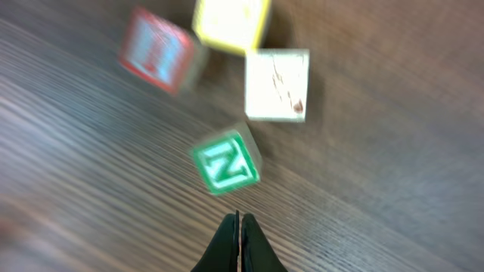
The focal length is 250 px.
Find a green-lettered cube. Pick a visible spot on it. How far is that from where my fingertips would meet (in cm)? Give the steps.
Where the fingertips would meet: pixel (239, 225), depth: about 9.5 cm
Green-lettered cube: pixel (228, 159), depth: about 13.3 cm
Ahead = object depth - fingertip depth = 13.3 - 9.5 = 3.8 cm
Right of the fingertips: about -0.6 cm
Down from the fingertips: about -2.2 cm
Total distance = sqrt(ahead^2 + right^2 + down^2) = sqrt(3.8^2 + (-0.6)^2 + (-2.2)^2) = 4.4 cm
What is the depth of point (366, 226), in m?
0.164
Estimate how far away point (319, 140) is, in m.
0.153
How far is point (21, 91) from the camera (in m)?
0.174
